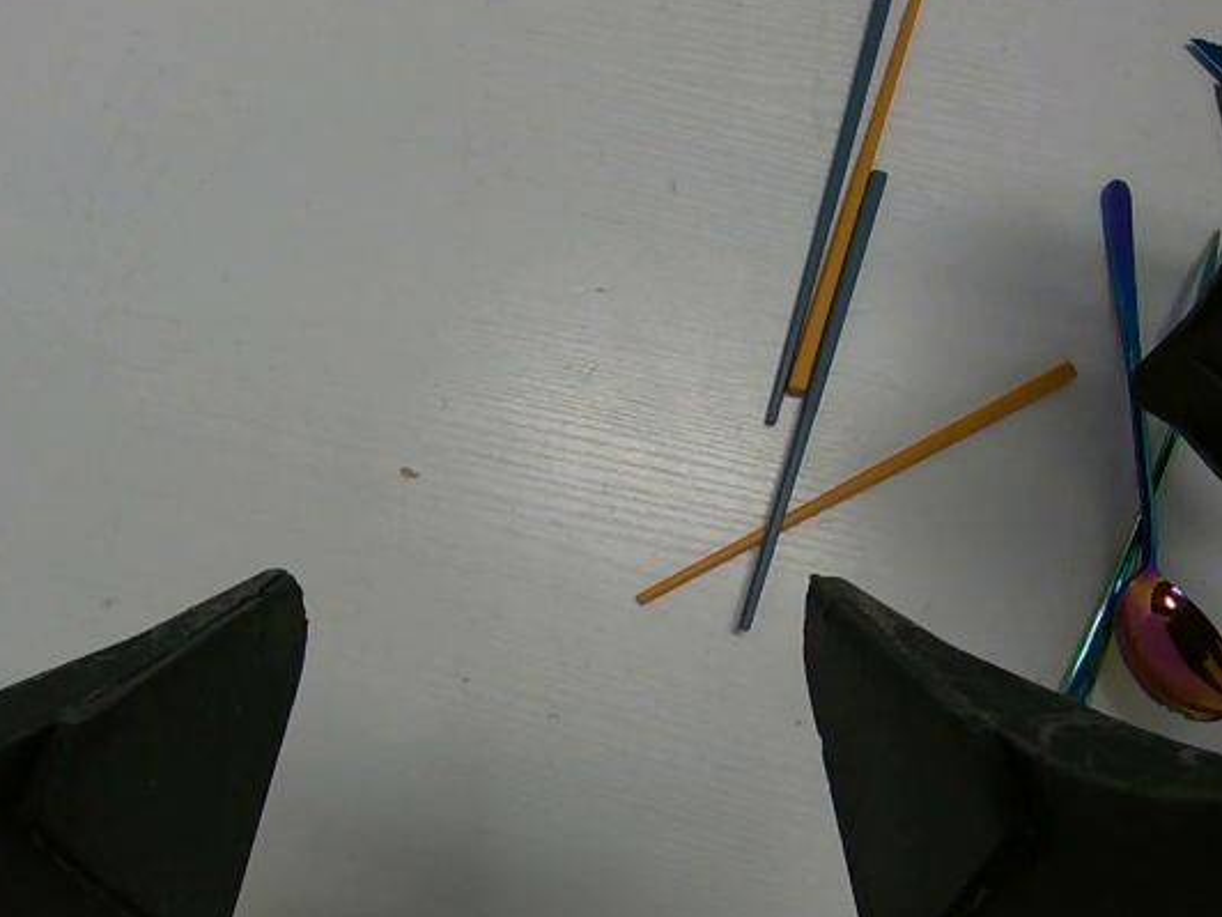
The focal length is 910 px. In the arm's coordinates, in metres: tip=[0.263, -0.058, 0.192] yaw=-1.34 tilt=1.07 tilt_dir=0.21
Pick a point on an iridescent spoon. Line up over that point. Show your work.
Iridescent spoon: at (1174, 651)
Spot straight below the gripper: (549, 631)
Error right in the picture ≈ 0.212 m
Error up in the picture ≈ -0.007 m
Picture right, in the arm's axes = (cos(yaw), sin(yaw)) = (cos(-1.34), sin(-1.34)) = (0.229, -0.973)
Picture up, in the arm's axes = (-sin(yaw), cos(yaw)) = (0.973, 0.229)
Move = error right × picture right + error up × picture up = 0.212 × (0.229, -0.973) + (-0.007) × (0.973, 0.229) = (0.042, -0.208) m
Goal = tip + move = (0.263, -0.058) + (0.042, -0.208) = (0.305, -0.266) m
Length of the move = √(0.042² + (-0.208)²) = 0.212 m
Lined up before moving (within 0.02 m)? 0.212 ≥ 0.02, so no
